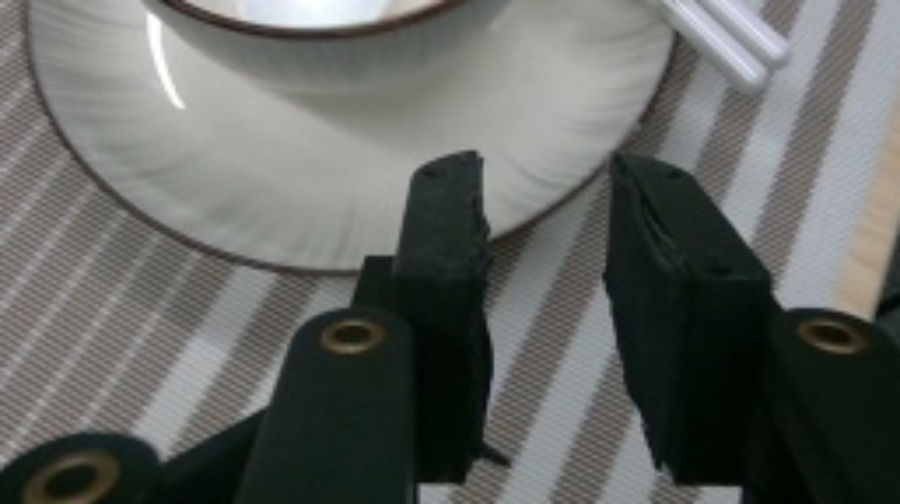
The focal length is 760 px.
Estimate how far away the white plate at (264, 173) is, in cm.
19.5
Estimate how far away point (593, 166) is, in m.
0.19
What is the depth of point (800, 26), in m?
0.24
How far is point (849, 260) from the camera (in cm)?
21.5
